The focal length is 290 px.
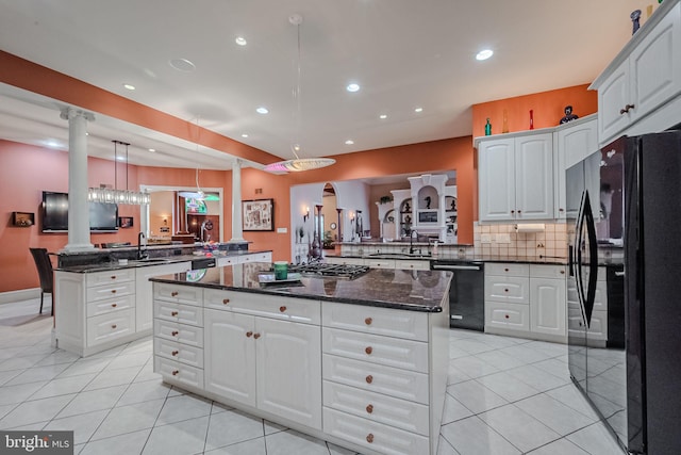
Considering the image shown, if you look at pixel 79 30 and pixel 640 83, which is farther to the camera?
pixel 79 30

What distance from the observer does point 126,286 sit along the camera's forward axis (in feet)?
10.5

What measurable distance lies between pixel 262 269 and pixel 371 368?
1.57 m

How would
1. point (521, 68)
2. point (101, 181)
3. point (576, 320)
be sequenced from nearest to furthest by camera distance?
1. point (576, 320)
2. point (521, 68)
3. point (101, 181)

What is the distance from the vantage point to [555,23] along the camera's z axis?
230 centimetres

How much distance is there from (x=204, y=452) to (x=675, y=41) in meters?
3.30

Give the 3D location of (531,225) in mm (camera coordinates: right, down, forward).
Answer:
(2307, -26, 3467)

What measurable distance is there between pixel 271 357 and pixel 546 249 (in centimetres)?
351

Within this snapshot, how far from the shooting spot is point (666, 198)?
1410 millimetres

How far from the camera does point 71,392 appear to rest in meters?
2.24

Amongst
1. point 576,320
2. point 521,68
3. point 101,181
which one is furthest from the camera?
point 101,181

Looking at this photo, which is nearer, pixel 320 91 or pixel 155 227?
pixel 320 91

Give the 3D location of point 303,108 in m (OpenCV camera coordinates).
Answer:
(-0.49, -1.60, 3.86)

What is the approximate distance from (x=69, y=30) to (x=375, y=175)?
15.1 ft

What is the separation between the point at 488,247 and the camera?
12.7 ft

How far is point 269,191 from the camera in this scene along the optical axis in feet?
22.9

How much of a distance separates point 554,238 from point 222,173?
7.26m

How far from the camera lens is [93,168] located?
6133 millimetres

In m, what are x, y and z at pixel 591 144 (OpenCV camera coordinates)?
(2.53, -0.84, 2.90)

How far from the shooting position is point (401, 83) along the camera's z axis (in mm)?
3250

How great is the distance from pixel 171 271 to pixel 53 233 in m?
3.80

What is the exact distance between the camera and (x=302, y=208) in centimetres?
838

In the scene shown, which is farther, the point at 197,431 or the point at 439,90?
the point at 439,90
